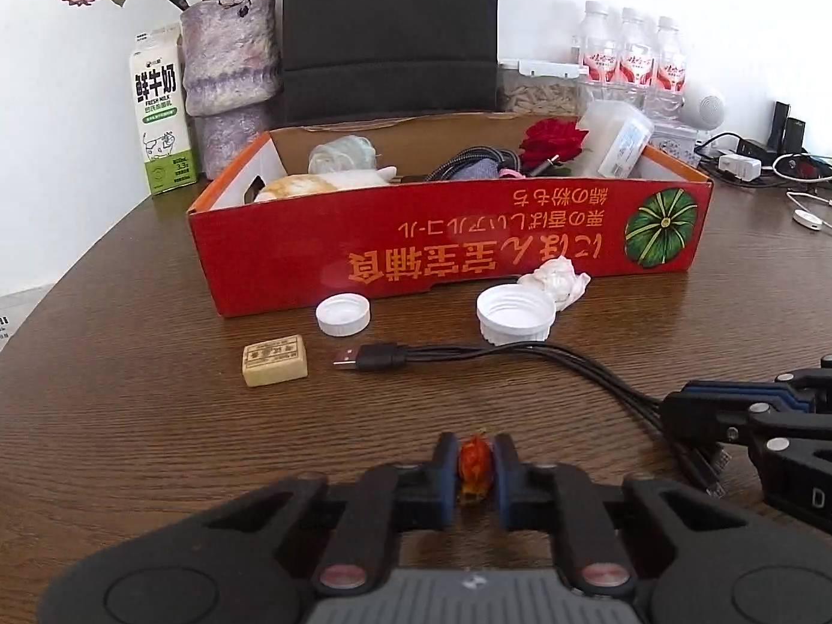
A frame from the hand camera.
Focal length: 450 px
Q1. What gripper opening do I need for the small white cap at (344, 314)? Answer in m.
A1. ~0.03 m.

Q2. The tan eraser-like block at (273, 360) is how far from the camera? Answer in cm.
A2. ~20 cm.

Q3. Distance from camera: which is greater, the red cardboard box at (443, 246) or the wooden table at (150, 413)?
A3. The red cardboard box.

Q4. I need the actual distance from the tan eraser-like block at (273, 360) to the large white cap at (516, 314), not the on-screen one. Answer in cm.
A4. ~12 cm.

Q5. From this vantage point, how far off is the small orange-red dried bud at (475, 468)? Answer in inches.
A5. ~6 in.

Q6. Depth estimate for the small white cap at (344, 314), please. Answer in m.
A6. ~0.23 m.

